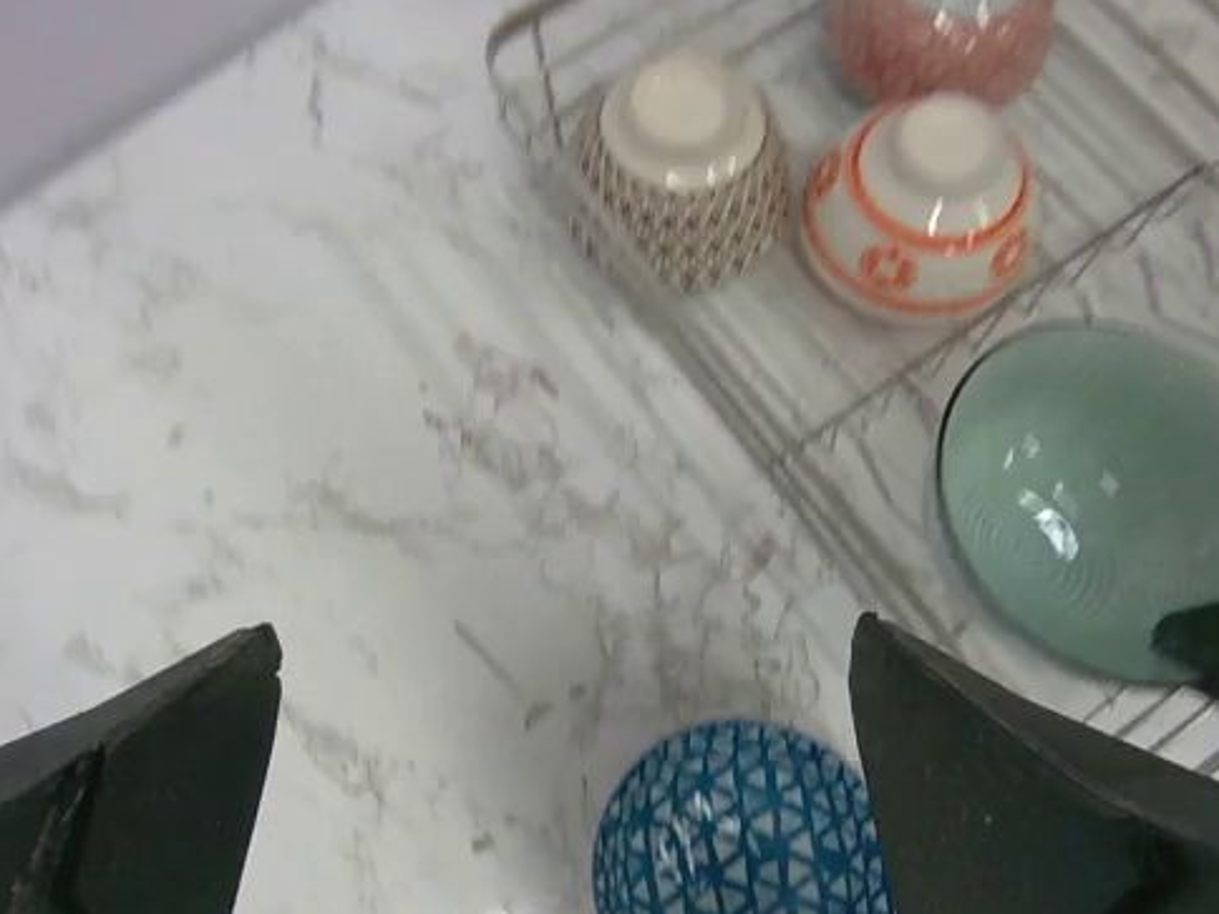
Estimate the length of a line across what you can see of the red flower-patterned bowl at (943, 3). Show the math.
Real span ≈ 10.8 cm
Edge pixels: (827, 2), (1053, 12)
Apparent span = √((1053 − 827)² + (12 − 2)²) = 226 px
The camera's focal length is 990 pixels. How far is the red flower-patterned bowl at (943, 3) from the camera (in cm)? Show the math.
Depth = focal length × real span ÷ apparent span = 990 × 10.8 ÷ 226 = 47.3 cm
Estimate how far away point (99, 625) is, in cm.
46.9
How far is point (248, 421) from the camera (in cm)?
49.5
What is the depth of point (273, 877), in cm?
43.6
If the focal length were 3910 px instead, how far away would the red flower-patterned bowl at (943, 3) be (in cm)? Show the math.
Depth = focal length × real span ÷ apparent span = 3910 × 10.8 ÷ 226 = 186.8 cm
